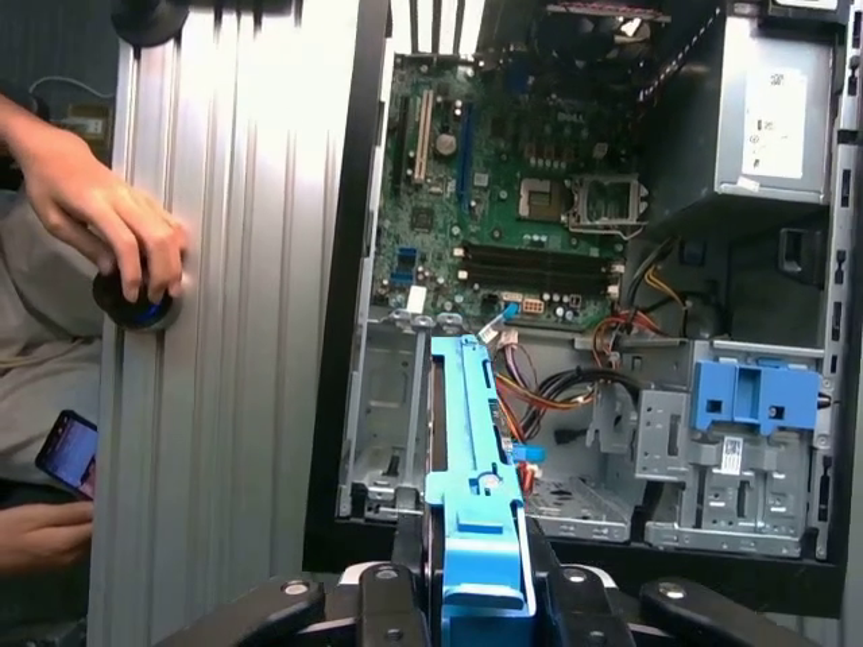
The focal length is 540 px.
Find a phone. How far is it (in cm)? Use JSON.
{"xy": [68, 454], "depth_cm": 65.5}
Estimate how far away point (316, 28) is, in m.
0.531
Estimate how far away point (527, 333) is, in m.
0.523
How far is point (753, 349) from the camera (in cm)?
36.2
